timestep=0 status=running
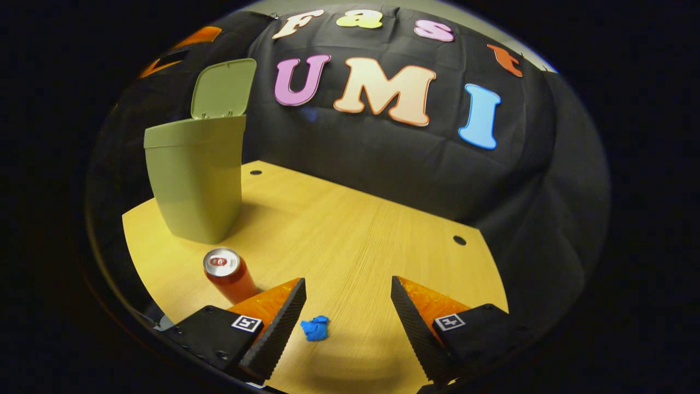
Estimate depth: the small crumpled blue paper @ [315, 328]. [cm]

19.3

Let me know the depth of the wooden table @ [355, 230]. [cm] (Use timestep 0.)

47.7

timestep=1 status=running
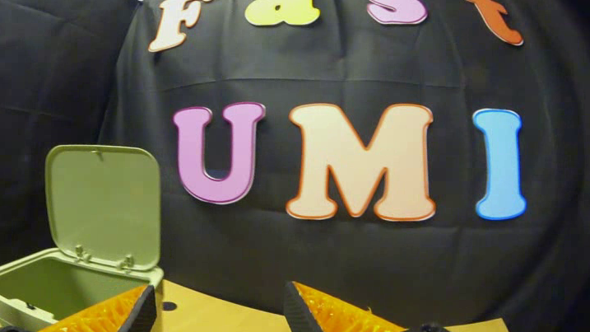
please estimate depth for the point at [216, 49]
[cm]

78.4

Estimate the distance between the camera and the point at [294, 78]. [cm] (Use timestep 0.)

59.5

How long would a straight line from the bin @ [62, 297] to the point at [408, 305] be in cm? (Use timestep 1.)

76.3

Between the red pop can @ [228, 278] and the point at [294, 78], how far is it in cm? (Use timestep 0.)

88.8

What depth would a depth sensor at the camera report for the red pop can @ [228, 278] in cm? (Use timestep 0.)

15.4

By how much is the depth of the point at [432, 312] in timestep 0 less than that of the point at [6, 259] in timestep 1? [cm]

32.3

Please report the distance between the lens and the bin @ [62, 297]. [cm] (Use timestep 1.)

24.6

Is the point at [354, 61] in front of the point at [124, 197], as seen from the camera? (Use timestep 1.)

no

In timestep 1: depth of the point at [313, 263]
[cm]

63.9

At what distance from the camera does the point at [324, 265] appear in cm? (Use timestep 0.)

33.8

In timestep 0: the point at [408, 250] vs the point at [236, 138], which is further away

point at [408, 250]

